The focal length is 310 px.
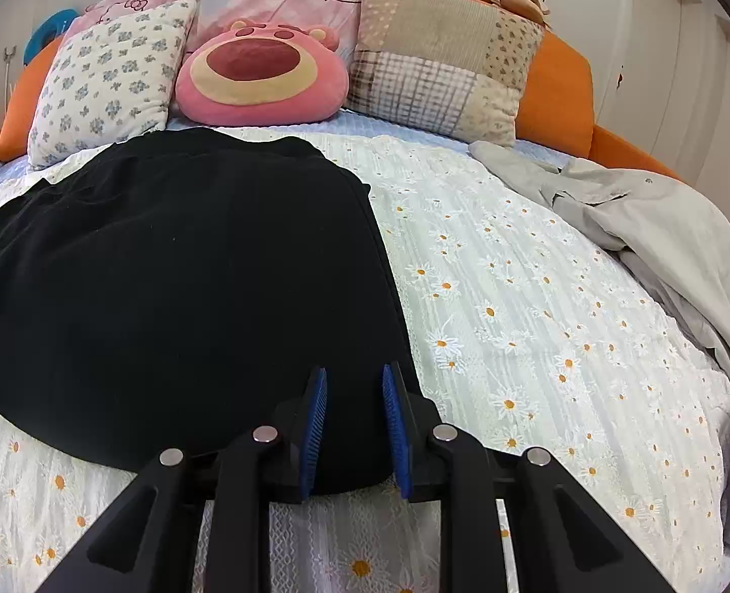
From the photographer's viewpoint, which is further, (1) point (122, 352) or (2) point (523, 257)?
(2) point (523, 257)

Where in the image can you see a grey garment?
(649,222)

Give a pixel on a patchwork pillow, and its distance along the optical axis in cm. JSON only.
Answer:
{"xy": [436, 60], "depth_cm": 46.2}

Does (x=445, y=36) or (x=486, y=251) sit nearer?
(x=486, y=251)

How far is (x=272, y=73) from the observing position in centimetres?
41.9

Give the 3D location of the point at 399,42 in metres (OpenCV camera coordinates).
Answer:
(0.073, -0.502, 0.462)

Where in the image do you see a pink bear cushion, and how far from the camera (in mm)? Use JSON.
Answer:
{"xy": [260, 77], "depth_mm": 416}

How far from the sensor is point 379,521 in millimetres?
87

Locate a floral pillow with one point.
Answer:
(107, 79)

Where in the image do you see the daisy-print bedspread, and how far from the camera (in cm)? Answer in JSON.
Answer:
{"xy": [533, 313], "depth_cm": 16.9}

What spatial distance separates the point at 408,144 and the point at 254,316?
0.413 m

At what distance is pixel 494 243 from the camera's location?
21.7 cm

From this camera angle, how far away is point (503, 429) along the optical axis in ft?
0.385

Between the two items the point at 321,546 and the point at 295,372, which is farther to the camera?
the point at 295,372

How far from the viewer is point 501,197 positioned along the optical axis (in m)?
0.286

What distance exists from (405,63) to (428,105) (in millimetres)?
101

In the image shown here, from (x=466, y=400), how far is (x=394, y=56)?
2.064ft

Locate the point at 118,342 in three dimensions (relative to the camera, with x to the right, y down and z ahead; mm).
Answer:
(-122, 23, 118)

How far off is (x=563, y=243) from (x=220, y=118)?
0.559 meters

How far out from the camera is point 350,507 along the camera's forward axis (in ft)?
0.296

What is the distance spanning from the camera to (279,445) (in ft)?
0.237

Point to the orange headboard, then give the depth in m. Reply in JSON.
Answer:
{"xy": [553, 90], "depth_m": 0.600}

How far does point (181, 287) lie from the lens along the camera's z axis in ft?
0.479
